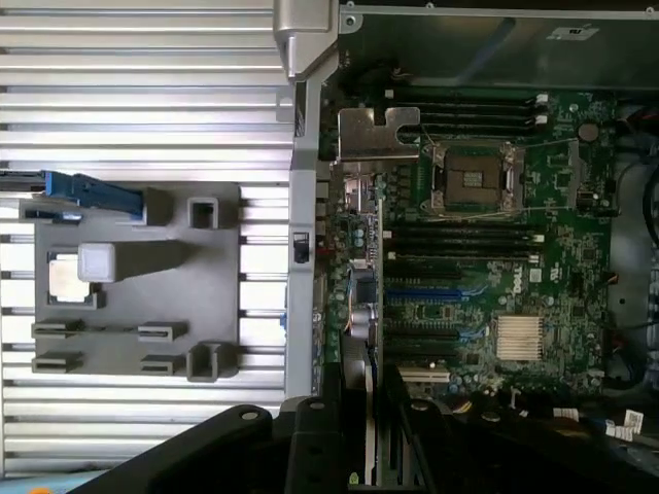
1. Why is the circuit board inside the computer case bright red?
It isn't red; it's green.
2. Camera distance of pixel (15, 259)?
43.6 centimeters
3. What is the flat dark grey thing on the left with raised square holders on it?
It is a tray or fixture for holding parts.
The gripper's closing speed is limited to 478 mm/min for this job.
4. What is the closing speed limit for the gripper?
The gripper's closing speed is limited to 478 mm/min.
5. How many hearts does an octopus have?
An octopus has three hearts.
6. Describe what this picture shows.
An open computer case with a green circuit board sits on the right, and black gripper fingers reach in from the bottom edge. On the left, a dark grey tray holding a few parts rests on a ribbed metallic surface.
